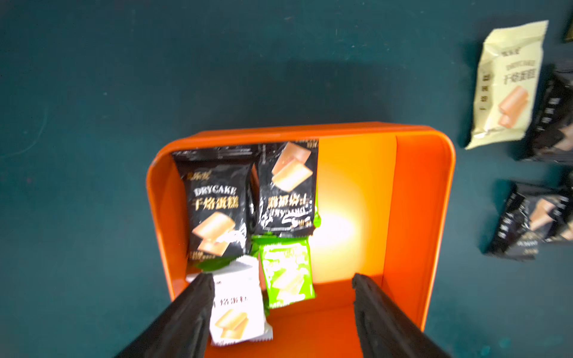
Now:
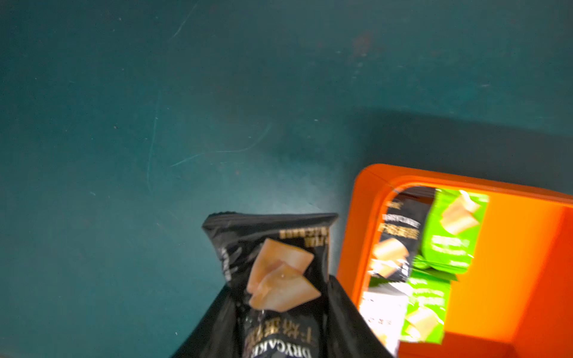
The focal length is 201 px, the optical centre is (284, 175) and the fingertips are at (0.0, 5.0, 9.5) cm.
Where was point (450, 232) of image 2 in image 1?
[284, 190]
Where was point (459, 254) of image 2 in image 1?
[300, 211]
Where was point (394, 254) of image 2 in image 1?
[221, 229]
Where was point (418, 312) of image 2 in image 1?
[284, 275]
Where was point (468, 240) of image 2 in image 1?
[307, 192]
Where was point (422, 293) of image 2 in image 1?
[283, 256]
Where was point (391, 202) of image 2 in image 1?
[200, 173]
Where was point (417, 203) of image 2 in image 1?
[233, 166]
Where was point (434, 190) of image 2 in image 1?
[253, 148]
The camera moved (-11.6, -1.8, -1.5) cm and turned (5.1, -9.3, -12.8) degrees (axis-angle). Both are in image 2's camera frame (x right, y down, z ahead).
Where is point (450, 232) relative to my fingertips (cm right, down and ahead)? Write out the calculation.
In image 1: (284, 190)
Lens distortion: small
Corrected for the turn = (284, 190) rotated by (-5.1, 9.3, 12.8) degrees = (311, 212)
Parallax in x = 311 - 450 = -139 px
Pixels from centre = 311 - 284 = 27 px
Depth = (focal length × move right - pixels from centre × move ahead) / parallax = (201 × (-11.6) - 27 × (-1.5)) / (-139) = (-2331.6 - (-40.5)) / (-139) = -2291.1 / (-139) = 16.5 cm
Right of the camera ≈ 13.7 cm
Down from the camera ≈ 4.5 cm
Offset = (right, down, depth) - fingertips = (13.7, 4.5, 16.5) - (0.0, 5.0, 9.5) = (13.7, -0.5, 7.0) cm
Is that point where the fingertips would close? no
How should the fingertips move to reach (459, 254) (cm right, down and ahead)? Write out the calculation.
In image 1: (300, 211)
Lens distortion: small
Corrected for the turn = (300, 211) rotated by (-5.1, 9.3, 12.8) degrees = (323, 237)
Parallax in x = 323 - 459 = -136 px
Pixels from centre = 323 - 284 = 39 px
Depth = (focal length × move right - pixels from centre × move ahead) / parallax = (201 × (-11.6) - 39 × (-1.5)) / (-136) = (-2331.6 - (-58.5)) / (-136) = -2273.1 / (-136) = 16.7 cm
Right of the camera ≈ 14.6 cm
Down from the camera ≈ 6.3 cm
Offset = (right, down, depth) - fingertips = (14.6, 6.3, 16.7) - (0.0, 5.0, 9.5) = (14.6, 1.3, 7.2) cm
Is that point where the fingertips would close? no
